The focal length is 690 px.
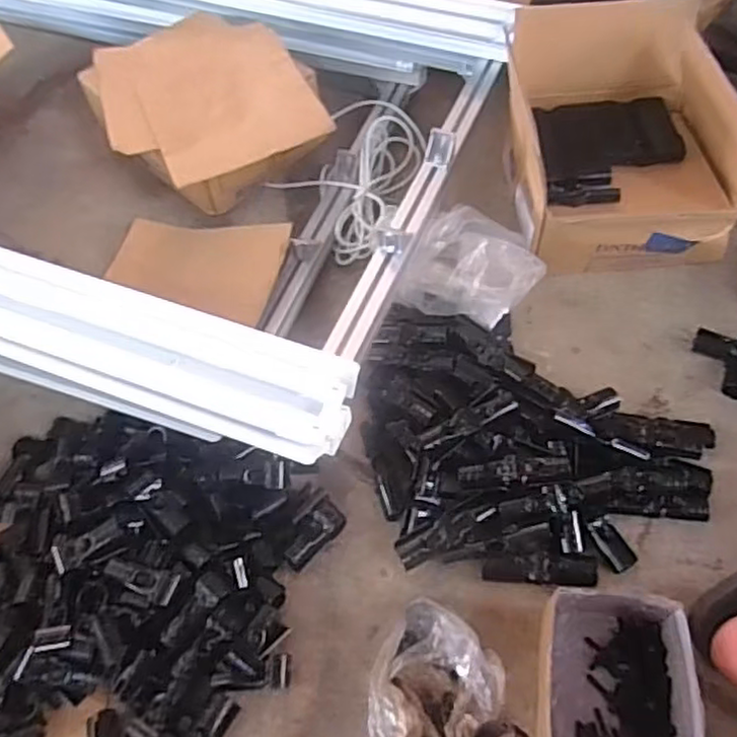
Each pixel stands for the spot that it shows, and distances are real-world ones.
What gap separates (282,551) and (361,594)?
0.343 feet

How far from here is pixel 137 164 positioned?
1.25m

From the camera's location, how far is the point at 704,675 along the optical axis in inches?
28.69

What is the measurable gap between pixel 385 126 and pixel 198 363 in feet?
2.09

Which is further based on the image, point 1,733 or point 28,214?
point 28,214

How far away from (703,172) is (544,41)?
34.6cm

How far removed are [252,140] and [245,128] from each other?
0.03 metres

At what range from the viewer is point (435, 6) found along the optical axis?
121.0cm

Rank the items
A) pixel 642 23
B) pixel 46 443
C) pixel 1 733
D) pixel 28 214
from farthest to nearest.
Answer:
pixel 28 214, pixel 642 23, pixel 46 443, pixel 1 733

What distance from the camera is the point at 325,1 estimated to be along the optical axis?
1.34m

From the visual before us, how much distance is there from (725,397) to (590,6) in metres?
0.68

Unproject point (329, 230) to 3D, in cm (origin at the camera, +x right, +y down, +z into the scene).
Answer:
(-6.0, -21.9, 107.9)

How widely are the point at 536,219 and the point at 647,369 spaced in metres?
0.27

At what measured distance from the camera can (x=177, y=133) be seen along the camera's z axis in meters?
1.09

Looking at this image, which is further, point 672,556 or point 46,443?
point 46,443

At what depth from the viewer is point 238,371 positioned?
0.77m

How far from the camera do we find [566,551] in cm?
80.1

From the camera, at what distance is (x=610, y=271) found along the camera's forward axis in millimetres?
1021

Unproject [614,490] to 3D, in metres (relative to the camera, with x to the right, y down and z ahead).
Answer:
(0.292, 0.143, 0.806)

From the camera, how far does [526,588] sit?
0.79 meters

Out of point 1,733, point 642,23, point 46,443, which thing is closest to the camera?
point 1,733

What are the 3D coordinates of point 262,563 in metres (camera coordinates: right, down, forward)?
(-0.120, 0.221, 0.817)

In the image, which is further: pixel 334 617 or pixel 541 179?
pixel 541 179
